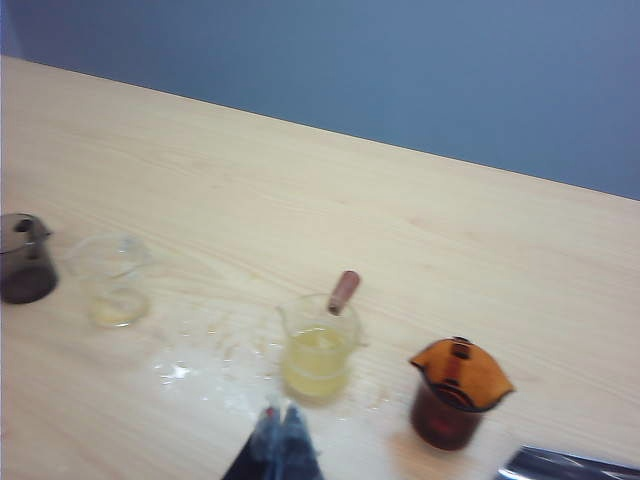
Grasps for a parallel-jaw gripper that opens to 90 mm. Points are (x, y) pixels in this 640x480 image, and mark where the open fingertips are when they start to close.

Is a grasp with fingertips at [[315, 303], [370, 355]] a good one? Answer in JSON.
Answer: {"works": true}

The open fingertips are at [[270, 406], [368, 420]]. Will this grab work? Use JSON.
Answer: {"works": false, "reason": "misses"}

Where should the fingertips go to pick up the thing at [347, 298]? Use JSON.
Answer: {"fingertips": [[305, 313], [364, 334]]}

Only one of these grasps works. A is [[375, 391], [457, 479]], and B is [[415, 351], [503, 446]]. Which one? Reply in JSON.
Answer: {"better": "B", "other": "slips"}

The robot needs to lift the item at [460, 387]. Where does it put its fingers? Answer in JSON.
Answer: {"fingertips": [[397, 363], [513, 427]]}

